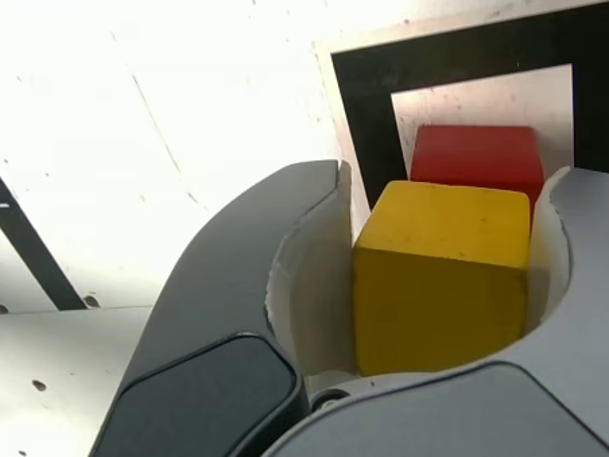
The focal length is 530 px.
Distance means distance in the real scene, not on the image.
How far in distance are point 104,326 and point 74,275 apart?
0.037 meters

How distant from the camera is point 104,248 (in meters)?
0.267

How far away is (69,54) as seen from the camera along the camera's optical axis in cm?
20.9

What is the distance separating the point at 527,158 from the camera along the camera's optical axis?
15.6 centimetres

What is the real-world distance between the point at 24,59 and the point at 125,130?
0.152 ft

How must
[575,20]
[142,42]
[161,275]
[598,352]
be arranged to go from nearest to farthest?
[598,352]
[575,20]
[142,42]
[161,275]

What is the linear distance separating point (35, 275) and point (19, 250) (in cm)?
1.7

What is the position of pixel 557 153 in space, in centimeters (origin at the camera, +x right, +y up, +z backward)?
(9.1, 2.7, -18.2)

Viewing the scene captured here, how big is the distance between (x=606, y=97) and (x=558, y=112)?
1.6cm

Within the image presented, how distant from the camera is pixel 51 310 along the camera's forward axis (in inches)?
12.09

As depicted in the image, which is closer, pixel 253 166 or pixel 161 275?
pixel 253 166

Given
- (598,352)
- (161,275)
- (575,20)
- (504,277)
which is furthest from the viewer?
(161,275)

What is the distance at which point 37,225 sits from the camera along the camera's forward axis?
10.61 inches

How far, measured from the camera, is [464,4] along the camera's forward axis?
0.162 m

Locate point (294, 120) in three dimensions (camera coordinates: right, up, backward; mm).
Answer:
(-4, 41, -201)

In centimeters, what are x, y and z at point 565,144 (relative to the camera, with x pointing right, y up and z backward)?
(9.3, 3.0, -18.0)

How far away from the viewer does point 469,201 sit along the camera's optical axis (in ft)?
0.439

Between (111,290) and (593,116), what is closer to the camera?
(593,116)

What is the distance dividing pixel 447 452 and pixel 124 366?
299 millimetres

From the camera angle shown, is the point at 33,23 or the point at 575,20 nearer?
the point at 575,20

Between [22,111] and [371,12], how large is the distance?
0.509 ft

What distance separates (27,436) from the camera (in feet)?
1.324

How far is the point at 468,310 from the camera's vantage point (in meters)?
0.116
